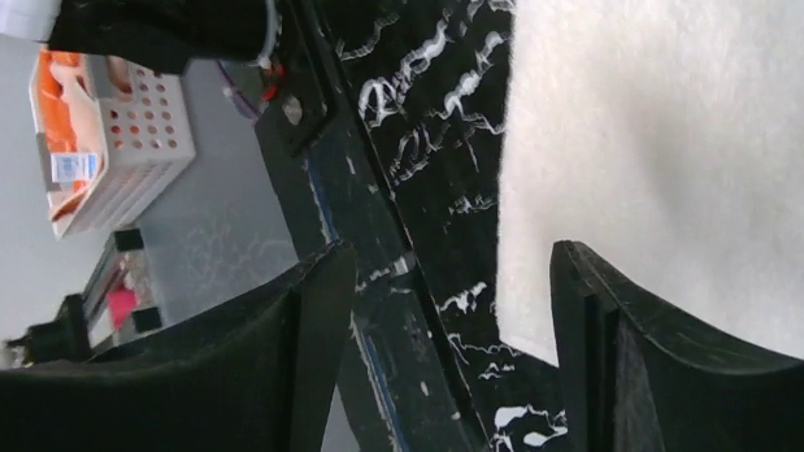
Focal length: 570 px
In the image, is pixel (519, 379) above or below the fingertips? below
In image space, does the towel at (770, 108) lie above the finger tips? yes
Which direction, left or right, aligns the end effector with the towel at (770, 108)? right
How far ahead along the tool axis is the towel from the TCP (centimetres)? 5.4 cm
